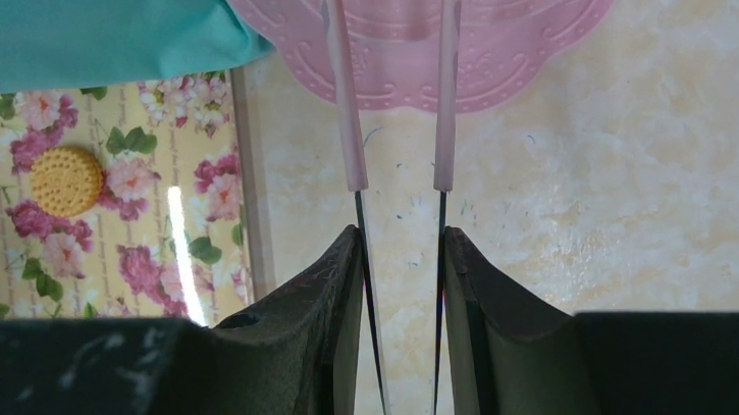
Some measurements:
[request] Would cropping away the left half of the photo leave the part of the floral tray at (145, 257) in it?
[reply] No.
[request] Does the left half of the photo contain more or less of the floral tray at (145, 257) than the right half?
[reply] More.
